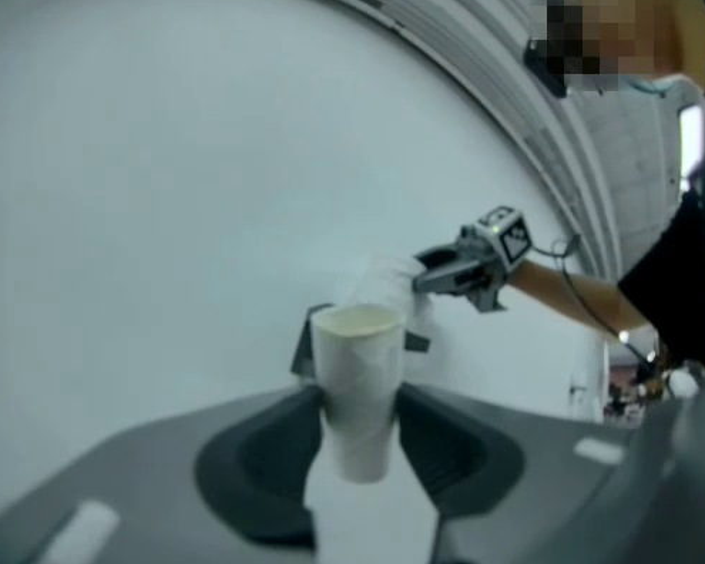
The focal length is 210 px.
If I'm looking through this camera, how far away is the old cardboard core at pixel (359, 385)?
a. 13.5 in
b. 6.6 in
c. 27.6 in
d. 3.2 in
d.

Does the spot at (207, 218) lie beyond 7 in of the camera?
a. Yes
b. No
a.

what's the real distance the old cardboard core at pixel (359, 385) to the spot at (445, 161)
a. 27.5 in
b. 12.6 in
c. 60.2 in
a.

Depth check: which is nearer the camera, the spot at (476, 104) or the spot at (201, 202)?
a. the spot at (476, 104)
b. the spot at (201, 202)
b.

